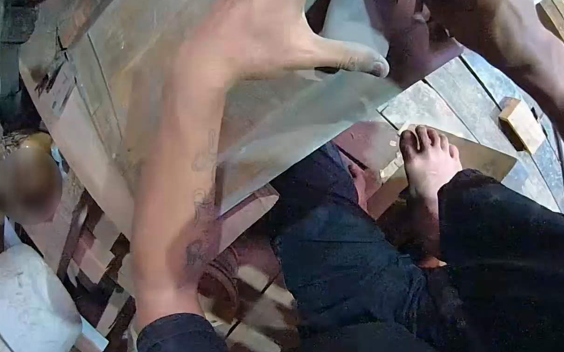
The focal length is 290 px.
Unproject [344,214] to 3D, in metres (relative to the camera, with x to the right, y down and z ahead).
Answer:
(0.091, 0.057, 0.409)

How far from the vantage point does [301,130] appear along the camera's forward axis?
0.827 feet

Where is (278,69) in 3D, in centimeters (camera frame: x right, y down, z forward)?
(-0.4, -7.4, 18.9)

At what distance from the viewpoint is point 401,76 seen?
224mm

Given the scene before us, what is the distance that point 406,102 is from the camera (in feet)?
2.847

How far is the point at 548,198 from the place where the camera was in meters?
0.885

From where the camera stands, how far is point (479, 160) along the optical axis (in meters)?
0.506

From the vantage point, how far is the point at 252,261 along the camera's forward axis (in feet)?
3.612

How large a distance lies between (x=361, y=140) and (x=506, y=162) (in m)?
0.537

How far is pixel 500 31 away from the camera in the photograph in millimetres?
120

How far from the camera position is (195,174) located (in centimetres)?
21.1

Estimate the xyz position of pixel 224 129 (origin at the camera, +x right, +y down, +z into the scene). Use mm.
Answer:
(-51, -40, 247)

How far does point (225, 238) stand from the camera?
0.309m

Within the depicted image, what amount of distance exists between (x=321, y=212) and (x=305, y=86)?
235mm
